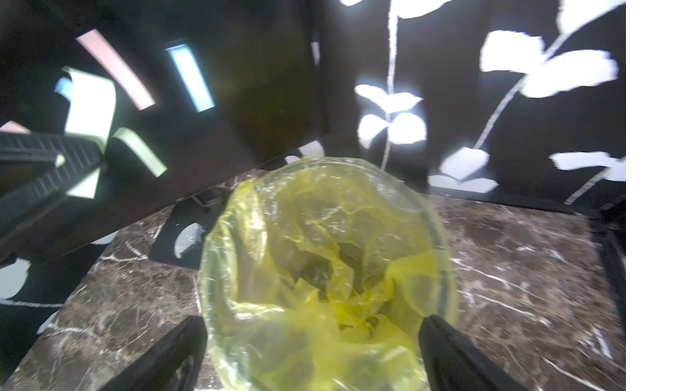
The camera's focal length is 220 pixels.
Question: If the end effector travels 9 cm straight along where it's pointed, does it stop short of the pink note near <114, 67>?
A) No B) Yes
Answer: B)

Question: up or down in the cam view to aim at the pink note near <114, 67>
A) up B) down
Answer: A)

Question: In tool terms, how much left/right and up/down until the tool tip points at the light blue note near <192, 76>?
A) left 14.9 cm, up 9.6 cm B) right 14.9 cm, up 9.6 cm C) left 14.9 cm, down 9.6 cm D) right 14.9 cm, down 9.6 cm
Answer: A)

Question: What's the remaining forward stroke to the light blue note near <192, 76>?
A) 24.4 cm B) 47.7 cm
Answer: A)

